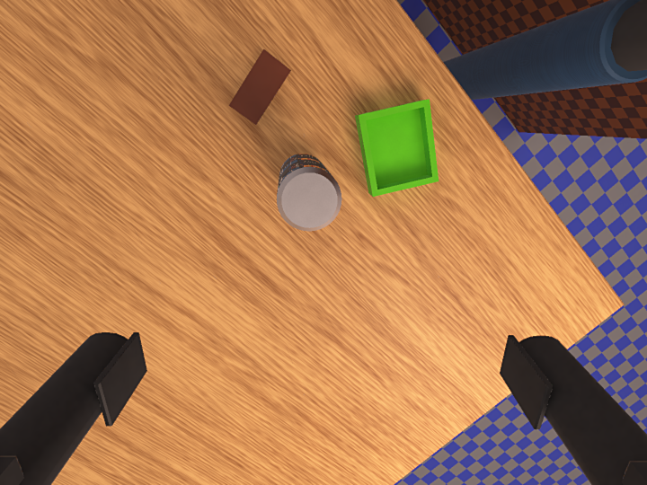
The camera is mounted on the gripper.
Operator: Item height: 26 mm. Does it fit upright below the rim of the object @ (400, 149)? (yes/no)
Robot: no
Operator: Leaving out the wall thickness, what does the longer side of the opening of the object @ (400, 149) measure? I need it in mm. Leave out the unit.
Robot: 75
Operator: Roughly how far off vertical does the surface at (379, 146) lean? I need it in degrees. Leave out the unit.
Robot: 90
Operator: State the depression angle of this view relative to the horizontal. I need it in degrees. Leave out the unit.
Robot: 71
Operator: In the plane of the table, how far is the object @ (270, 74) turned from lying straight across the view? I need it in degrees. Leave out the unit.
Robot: 54
